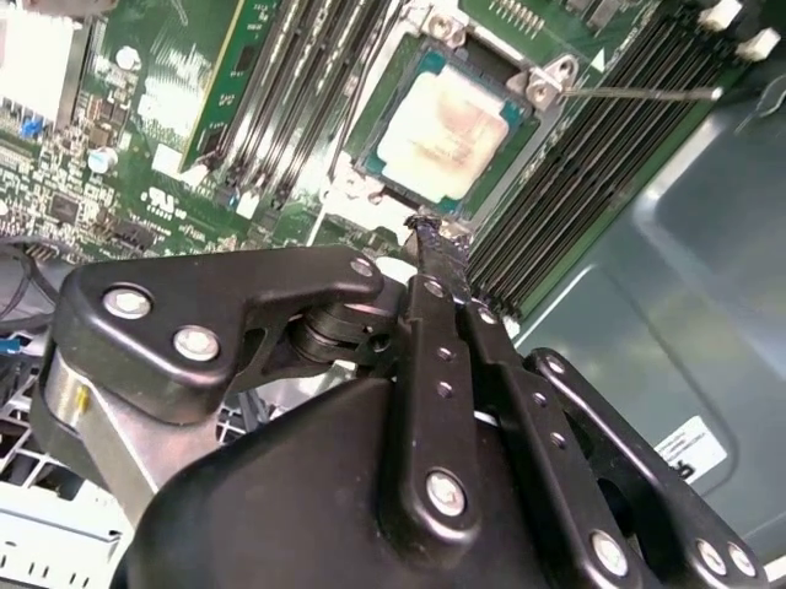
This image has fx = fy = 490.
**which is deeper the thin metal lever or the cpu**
The cpu

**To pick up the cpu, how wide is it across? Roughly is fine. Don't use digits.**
Forty-seven millimetres

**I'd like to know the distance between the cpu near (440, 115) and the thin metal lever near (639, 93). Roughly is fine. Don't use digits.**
Seventy-one millimetres

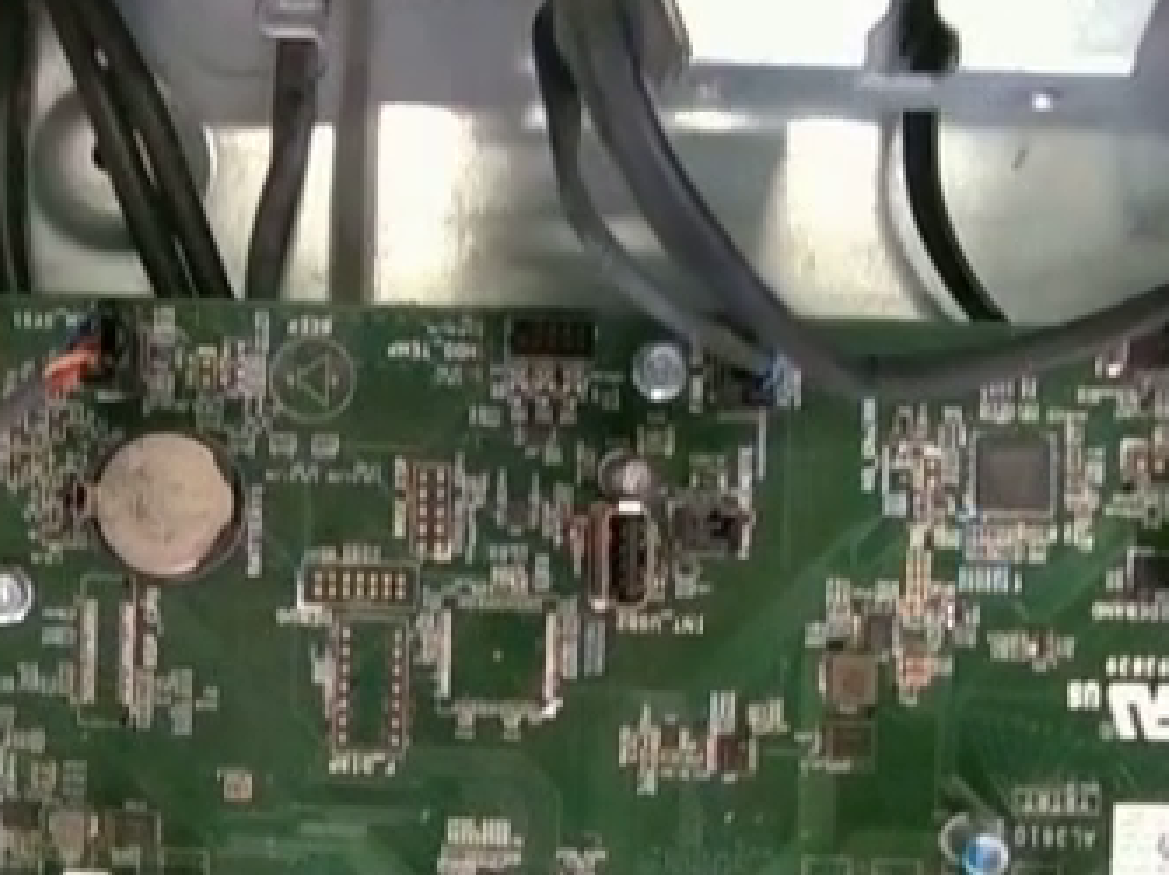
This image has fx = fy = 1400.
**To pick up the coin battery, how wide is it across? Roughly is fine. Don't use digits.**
Twenty millimetres

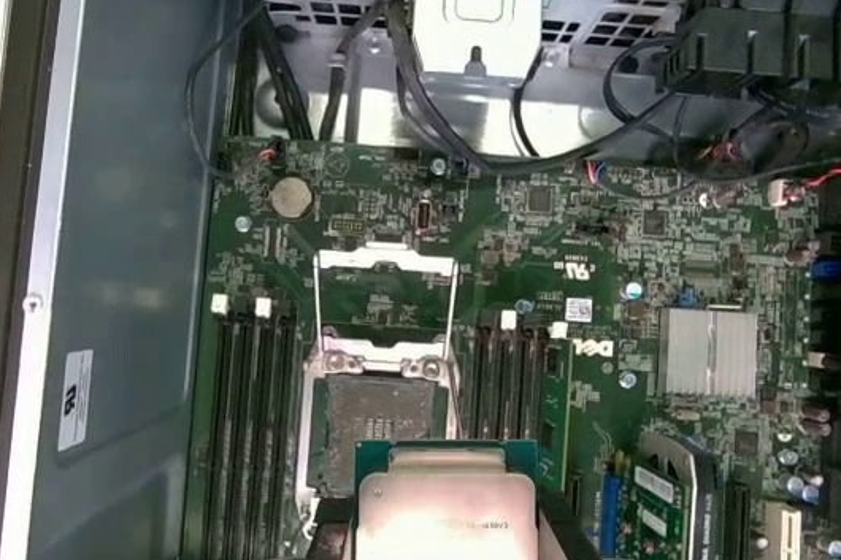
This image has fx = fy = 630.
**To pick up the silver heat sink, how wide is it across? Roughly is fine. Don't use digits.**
Forty-six millimetres

